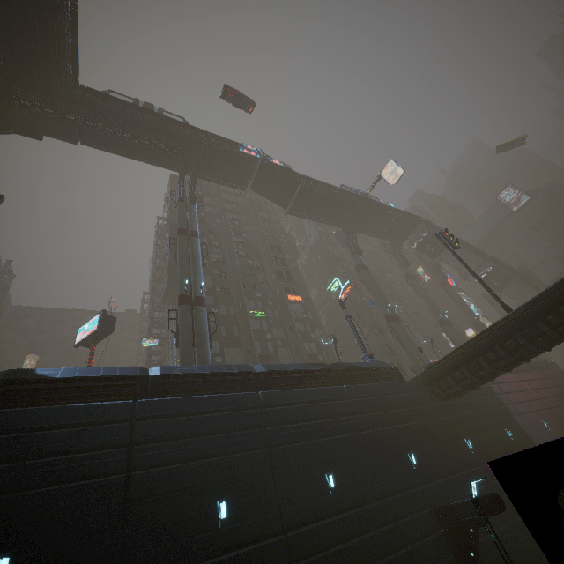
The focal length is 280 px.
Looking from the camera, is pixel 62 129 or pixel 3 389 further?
pixel 62 129

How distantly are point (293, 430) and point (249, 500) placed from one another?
3.69 m

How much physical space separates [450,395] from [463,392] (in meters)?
1.01

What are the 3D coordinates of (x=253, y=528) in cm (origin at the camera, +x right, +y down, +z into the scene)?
(-116, 996, 1140)

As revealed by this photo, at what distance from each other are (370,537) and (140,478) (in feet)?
34.4

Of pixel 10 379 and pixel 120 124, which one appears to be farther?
pixel 120 124

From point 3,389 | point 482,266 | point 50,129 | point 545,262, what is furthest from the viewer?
point 545,262

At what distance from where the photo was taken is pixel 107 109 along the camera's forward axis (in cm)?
2838

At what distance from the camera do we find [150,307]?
46156 millimetres

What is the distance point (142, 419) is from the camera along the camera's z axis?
1231 cm

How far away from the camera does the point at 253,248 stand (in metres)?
44.5

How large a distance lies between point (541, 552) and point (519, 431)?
349 inches

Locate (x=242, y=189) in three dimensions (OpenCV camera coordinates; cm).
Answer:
(-548, -1299, 3941)

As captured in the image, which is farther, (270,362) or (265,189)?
(265,189)

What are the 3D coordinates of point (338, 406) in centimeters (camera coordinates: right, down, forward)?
(342, 750, 1695)

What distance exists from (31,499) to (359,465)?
13984 millimetres

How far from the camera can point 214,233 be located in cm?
4291

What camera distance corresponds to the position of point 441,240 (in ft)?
83.5

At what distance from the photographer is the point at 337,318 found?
4603 cm

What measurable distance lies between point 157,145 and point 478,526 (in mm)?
39507

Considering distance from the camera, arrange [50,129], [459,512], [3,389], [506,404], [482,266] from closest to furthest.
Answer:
[3,389] < [459,512] < [506,404] < [50,129] < [482,266]

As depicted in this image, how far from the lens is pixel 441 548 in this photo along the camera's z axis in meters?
13.8

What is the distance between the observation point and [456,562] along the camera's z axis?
1366 centimetres
